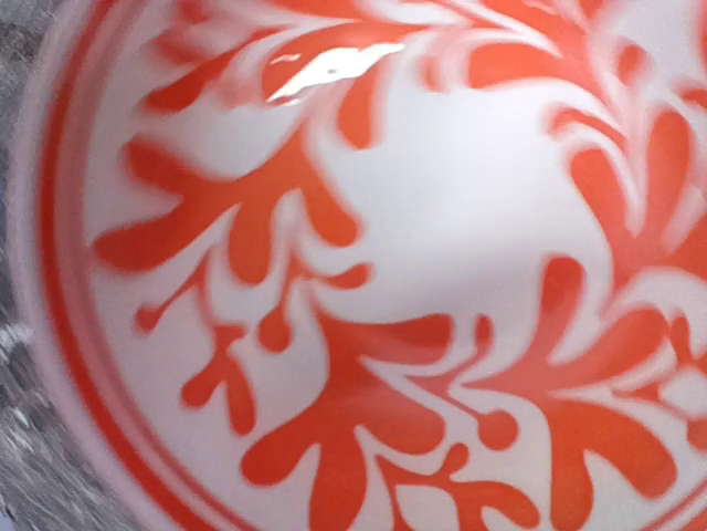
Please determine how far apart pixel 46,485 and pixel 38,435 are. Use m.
It's about 0.035m.
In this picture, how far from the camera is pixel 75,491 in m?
It's 0.123m away.
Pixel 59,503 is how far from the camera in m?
About 0.129m.
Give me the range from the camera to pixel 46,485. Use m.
Approximately 0.129m.
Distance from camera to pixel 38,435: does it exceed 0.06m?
Yes.
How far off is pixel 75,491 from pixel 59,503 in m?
Around 0.029m, point to point.
